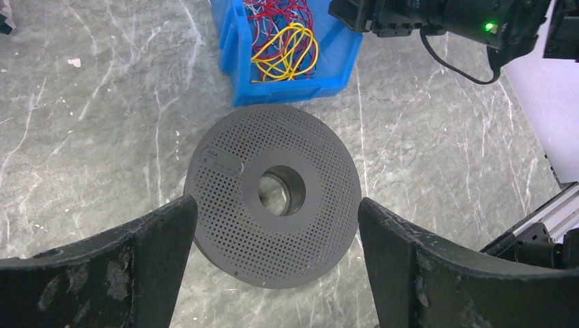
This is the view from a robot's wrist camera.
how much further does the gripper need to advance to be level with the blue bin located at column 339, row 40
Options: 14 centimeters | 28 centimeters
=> 28 centimeters
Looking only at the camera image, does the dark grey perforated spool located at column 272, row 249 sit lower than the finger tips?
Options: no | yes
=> yes
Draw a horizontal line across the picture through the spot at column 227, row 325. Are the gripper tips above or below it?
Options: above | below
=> above
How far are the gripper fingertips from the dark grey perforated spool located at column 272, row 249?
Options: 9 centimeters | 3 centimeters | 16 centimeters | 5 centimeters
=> 16 centimeters
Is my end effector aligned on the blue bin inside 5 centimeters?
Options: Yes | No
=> No
